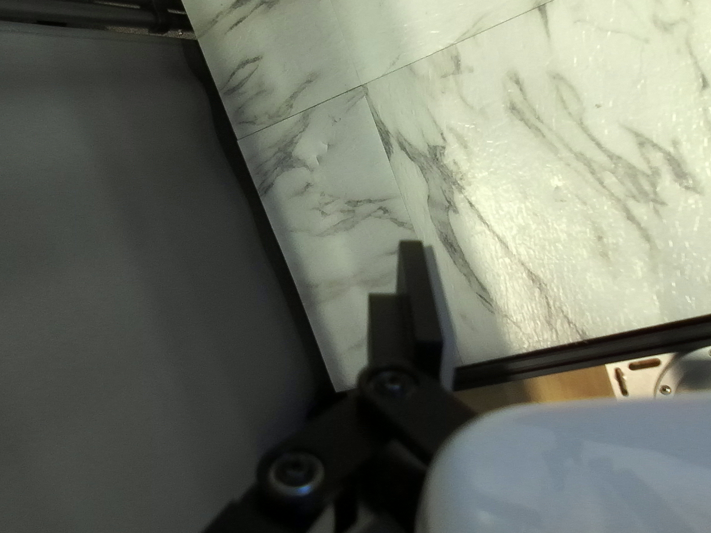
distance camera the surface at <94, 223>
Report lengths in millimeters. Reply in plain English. It's roughly 506 millimeters from the lens.
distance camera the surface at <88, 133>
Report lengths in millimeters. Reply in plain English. It's roughly 527 millimeters from the lens.
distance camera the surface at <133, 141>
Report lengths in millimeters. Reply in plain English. It's roughly 570 millimeters from the lens.
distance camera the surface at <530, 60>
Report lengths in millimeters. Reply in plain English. It's roughly 549 millimeters from the lens.
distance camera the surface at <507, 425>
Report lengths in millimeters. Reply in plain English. It's roughly 76 millimeters from the lens.
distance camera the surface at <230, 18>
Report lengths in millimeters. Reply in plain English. It's roughly 636 millimeters from the lens.
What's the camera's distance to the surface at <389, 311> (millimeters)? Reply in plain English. 128 millimeters or so.
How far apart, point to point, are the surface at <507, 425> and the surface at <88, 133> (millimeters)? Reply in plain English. That's roughly 533 millimeters.
